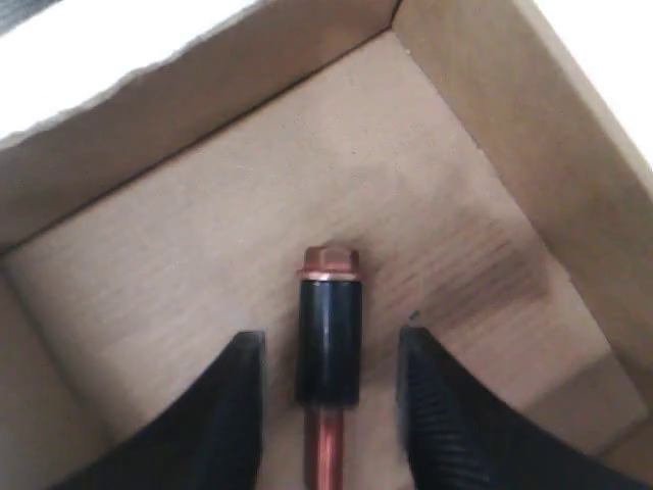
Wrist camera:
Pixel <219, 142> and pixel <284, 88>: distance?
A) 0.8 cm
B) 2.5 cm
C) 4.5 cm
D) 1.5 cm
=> B
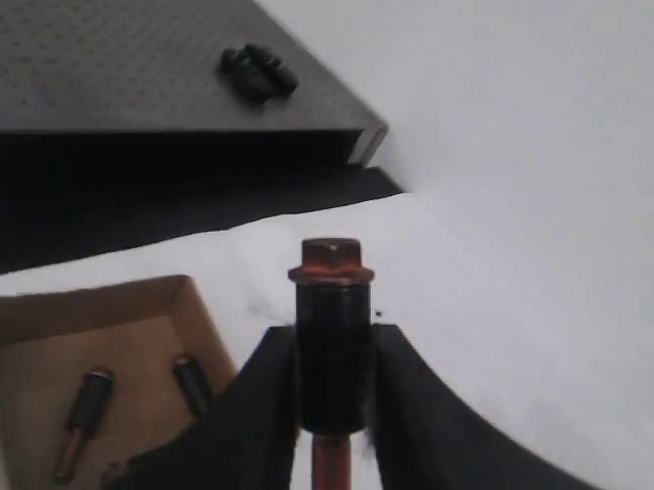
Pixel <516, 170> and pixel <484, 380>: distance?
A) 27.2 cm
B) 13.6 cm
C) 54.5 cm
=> A
